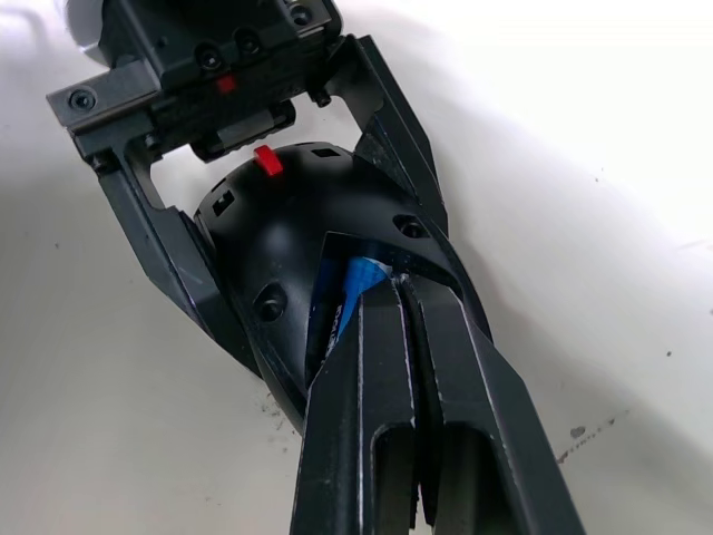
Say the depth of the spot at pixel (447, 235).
13.0 centimetres.
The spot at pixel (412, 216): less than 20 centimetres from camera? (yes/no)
Yes.
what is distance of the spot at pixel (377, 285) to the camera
9.5 centimetres.
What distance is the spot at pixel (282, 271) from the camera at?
10.7 centimetres.
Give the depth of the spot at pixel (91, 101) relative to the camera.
10.5 centimetres.
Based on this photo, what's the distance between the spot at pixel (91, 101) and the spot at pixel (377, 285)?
8.2 centimetres.
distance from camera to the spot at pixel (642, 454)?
10.6 centimetres.
